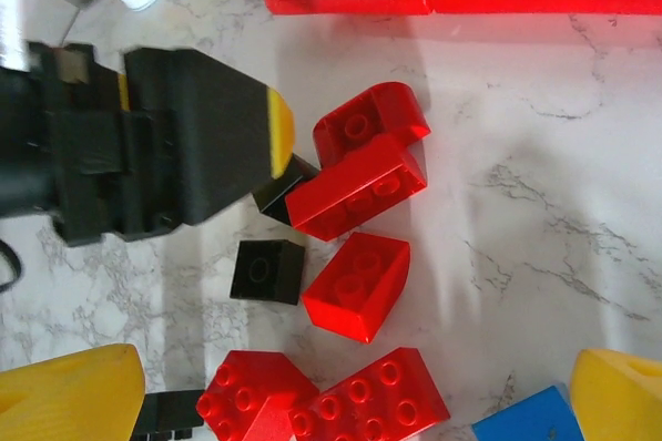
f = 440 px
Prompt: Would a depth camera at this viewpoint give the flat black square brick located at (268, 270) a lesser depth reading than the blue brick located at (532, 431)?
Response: no

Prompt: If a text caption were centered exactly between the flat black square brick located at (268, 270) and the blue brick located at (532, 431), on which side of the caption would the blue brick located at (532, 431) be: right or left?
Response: right

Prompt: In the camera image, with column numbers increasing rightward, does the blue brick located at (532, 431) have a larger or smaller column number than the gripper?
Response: larger

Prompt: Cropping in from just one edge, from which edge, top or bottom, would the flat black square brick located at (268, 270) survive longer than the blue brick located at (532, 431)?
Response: bottom

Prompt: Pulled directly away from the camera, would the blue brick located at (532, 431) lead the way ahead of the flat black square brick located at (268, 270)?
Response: no

